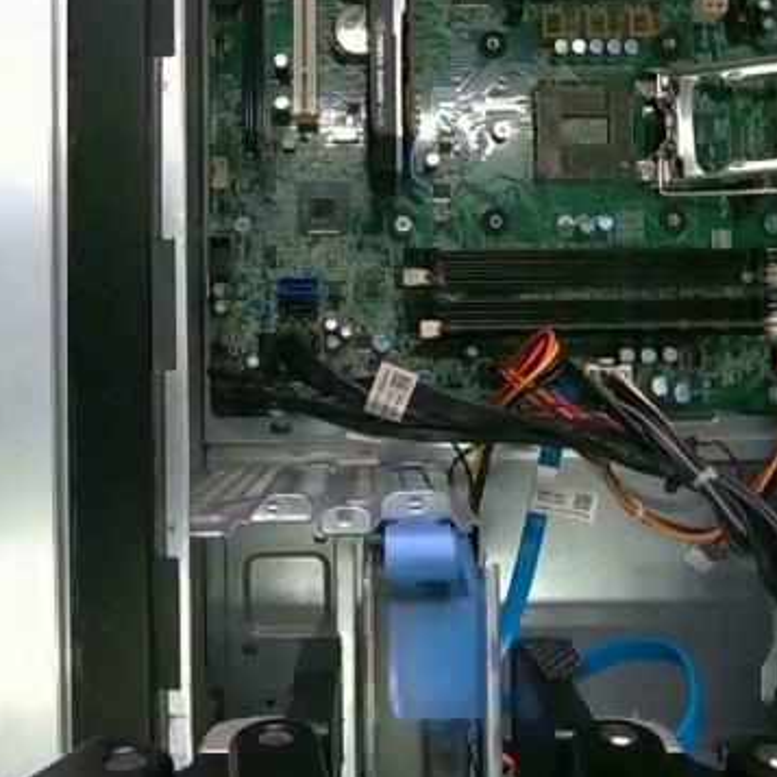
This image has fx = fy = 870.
Lengthwise, the disk at x=425, y=608 comes in at around 4.7 cm.
For the disk at x=425, y=608, the width is 2.3 cm.
The picture puts the disk at x=425, y=608 at a depth of 20.9 cm.
